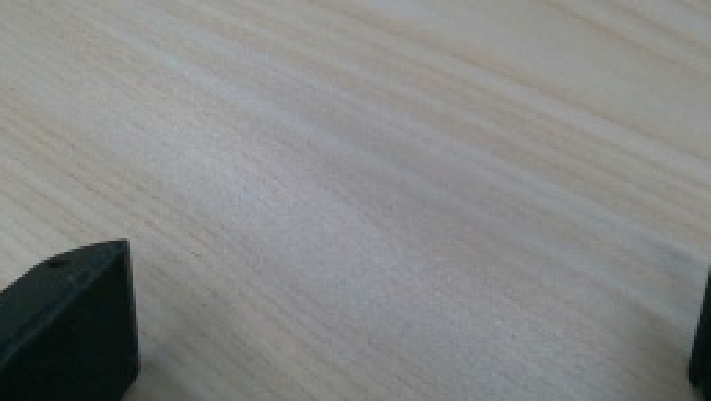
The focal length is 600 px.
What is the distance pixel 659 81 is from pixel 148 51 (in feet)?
0.36

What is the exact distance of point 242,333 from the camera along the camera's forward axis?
0.10 metres

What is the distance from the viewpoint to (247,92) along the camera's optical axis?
0.13 metres

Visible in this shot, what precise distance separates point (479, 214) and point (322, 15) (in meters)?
0.06

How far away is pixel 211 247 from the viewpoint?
11.0 centimetres

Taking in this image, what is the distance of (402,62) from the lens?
132 mm

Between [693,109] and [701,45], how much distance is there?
0.02 meters

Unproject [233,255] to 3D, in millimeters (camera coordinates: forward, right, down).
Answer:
(110, -22, 10)

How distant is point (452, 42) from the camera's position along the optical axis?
13.4 cm

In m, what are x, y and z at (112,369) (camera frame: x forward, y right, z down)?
(0.077, -0.032, 0.022)

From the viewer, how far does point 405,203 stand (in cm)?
11.5

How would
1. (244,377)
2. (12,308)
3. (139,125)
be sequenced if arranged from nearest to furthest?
(12,308), (244,377), (139,125)

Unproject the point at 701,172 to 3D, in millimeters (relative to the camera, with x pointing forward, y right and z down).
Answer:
(118, 68, -5)

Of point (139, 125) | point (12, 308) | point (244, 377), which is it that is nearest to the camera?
point (12, 308)

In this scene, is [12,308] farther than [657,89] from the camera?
No

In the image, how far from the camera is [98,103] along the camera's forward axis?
12.6 centimetres

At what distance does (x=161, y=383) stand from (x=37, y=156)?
0.05 meters

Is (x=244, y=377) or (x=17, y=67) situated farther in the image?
(x=17, y=67)

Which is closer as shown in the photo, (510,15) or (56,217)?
(56,217)

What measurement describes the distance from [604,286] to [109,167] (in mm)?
96

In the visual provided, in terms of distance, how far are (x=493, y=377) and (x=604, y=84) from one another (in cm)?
6.9

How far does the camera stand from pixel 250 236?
11.1 centimetres

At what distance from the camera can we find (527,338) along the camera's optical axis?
4.03 inches
